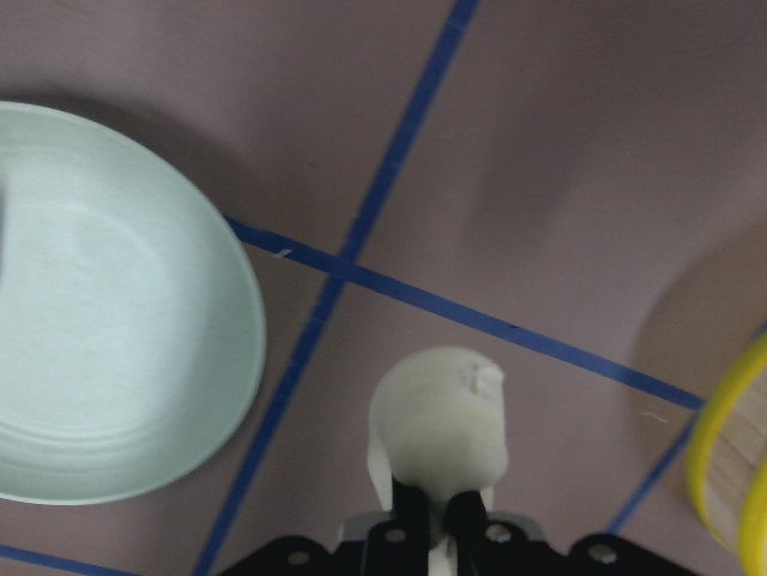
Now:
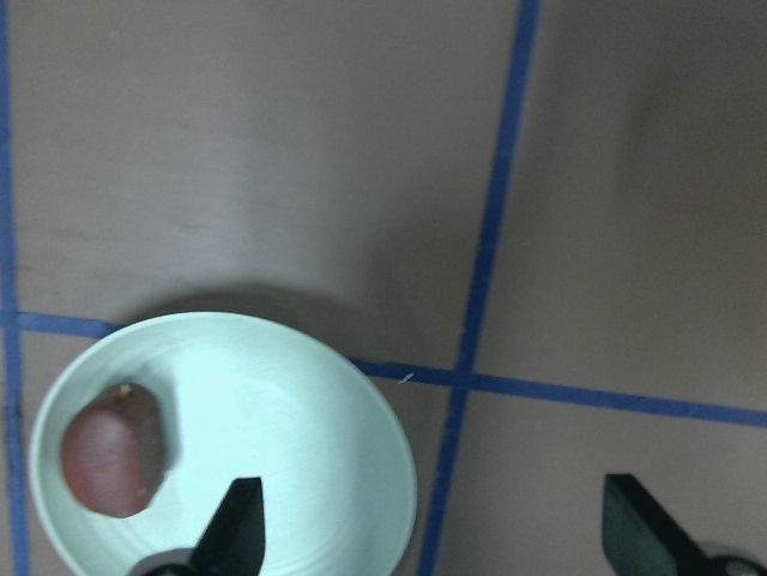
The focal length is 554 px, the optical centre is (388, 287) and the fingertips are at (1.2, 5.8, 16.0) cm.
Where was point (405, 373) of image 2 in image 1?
[283, 247]
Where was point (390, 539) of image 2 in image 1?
[220, 420]
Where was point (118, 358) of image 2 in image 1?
out of view
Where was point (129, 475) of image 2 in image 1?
out of view
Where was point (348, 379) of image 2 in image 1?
[216, 238]
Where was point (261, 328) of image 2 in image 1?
[126, 150]
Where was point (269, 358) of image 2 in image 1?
[128, 192]
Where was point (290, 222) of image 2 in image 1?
[190, 34]
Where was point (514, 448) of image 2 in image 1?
[377, 351]
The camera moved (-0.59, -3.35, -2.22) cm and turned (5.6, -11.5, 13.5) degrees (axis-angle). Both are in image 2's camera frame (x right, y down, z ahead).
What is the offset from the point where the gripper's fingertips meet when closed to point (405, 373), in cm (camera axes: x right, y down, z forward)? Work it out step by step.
Match in image 1: (283, 247)
Lens distortion: small
Corrected for the turn = (283, 247) rotated by (-5.6, 11.5, -13.5) degrees = (395, 313)
Disparity in y = 313 - 373 = -60 px
Pixels from centre = 313 - 287 = 26 px
Depth = (focal length * move down - pixels from centre * move ahead) / disparity = (554 * (-3.35) - 26 * (-2.22)) / (-60) = (-1855.9 - (-57.72)) / (-60) = -1798.18 / (-60) = 30.0 cm
Right of the camera = (x - centre x) * depth / focal length = (405 - 388) * 30.0 / 554 = 0.9 cm
Down from the camera = (y - centre y) * depth / focal length = (373 - 287) * 30.0 / 554 = 4.7 cm
Offset = (right, down, depth) - fingertips = (0.9, 4.7, 30.0) - (1.2, 5.8, 16.0) = (-0.3, -1.1, 14.0) cm
Between the fingers? no
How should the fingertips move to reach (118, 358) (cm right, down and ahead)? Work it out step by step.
Match in image 1: out of view, so can't triangulate
Depth by eye ≈ 28.6 cm
Right of the camera = (x - centre x) * depth / focal length = (118 - 388) * 28.6 / 554 = -13.9 cm
Down from the camera = (y - centre y) * depth / focal length = (358 - 287) * 28.6 / 554 = 3.7 cm
Offset = (right, down, depth) - fingertips = (-13.9, 3.7, 28.6) - (1.2, 5.8, 16.0) = (-15.1, -2.1, 12.6) cm
Between the fingers? no
